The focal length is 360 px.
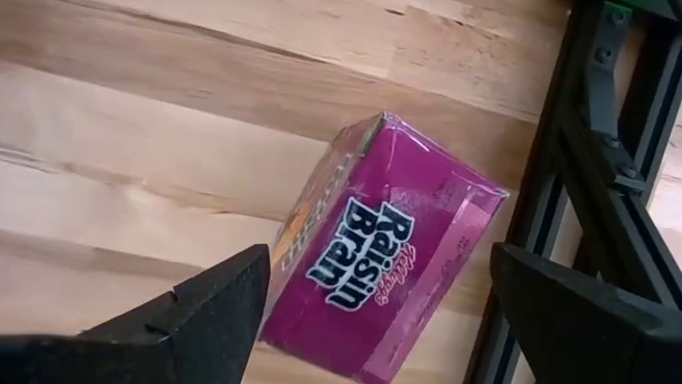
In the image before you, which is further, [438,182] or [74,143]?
[74,143]

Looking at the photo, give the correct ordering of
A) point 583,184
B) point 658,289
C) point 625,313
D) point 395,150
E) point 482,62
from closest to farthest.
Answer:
point 625,313
point 395,150
point 658,289
point 583,184
point 482,62

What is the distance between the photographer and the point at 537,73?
221 millimetres

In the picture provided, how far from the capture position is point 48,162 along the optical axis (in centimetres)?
18.8

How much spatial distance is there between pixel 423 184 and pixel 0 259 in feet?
0.74

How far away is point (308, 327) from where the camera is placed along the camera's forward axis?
0.287 feet

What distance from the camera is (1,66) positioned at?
0.18 m

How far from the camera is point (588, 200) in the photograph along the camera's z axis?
0.18 metres

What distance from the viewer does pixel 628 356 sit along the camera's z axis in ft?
0.19

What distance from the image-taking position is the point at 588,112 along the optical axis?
0.19 meters

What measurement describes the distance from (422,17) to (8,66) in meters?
0.21

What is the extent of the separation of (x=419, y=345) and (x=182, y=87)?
8.31 inches

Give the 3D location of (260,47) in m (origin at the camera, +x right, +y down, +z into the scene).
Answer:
(-0.043, -0.077, 0.195)

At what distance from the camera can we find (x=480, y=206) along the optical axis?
90mm

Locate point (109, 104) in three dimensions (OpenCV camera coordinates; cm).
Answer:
(-11.9, -4.5, 18.8)

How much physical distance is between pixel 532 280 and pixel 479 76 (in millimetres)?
164

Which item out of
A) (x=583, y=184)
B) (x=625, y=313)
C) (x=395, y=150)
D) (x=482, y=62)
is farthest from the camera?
(x=482, y=62)

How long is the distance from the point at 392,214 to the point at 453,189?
0.02 meters

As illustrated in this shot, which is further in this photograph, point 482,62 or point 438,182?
point 482,62

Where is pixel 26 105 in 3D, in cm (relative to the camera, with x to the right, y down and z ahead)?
(-15.6, -4.3, 18.3)

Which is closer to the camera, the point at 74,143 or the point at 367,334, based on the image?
the point at 367,334

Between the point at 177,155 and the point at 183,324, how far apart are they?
0.504 ft

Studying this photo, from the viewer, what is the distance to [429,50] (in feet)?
0.69
